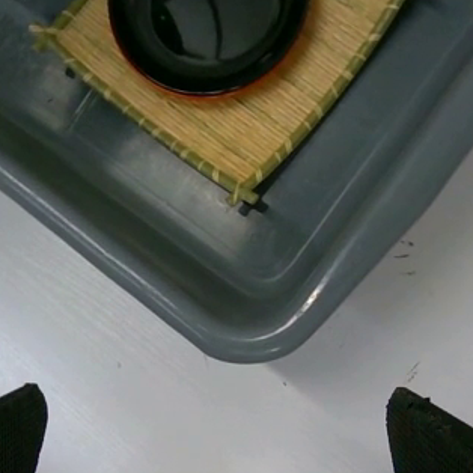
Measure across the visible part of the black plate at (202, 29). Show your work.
Actual size ≈ 13.9 cm
Edges: (113, 30), (300, 30)
Apparent size = 300 − 113 = 187 px
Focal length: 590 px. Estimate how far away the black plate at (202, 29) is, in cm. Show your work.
Distance from the camera = focal length × actual size / apparent size = 590 × 13.9 / 187 = 43.9 cm
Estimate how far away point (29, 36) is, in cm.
48.0
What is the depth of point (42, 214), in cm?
33.9
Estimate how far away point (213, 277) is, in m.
0.449
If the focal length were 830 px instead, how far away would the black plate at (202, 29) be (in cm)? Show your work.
Distance from the camera = focal length × actual size / apparent size = 830 × 13.9 / 187 = 61.7 cm
